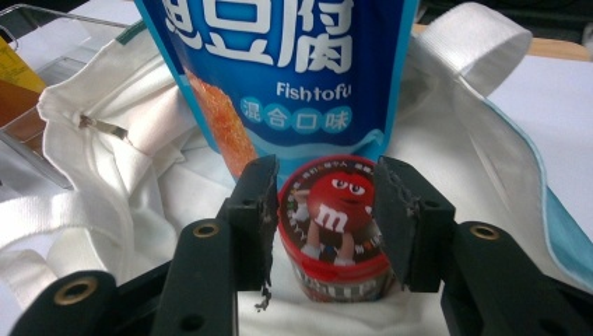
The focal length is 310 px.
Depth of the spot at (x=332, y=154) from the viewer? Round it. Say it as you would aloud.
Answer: Seventeen centimetres.
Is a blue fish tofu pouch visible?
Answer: Yes.
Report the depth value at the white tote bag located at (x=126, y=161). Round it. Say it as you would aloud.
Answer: Twenty-two centimetres.
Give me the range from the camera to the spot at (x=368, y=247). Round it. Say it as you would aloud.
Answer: Thirteen centimetres.
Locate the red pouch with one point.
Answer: Not in view.
